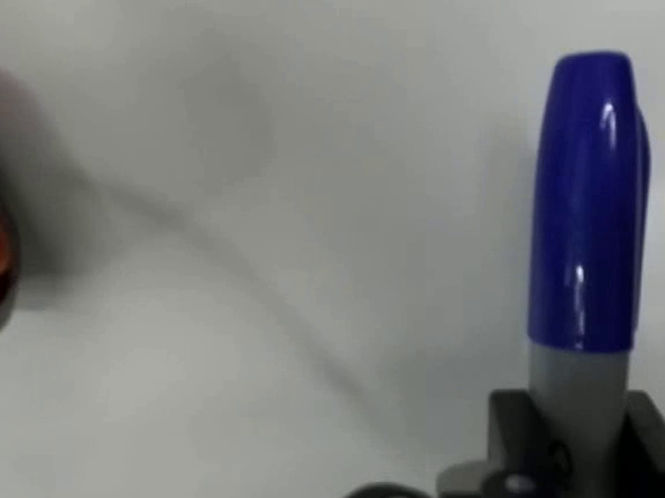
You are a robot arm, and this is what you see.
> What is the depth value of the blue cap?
~13.5 centimetres
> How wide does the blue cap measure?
~1.8 centimetres
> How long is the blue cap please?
~4.8 centimetres
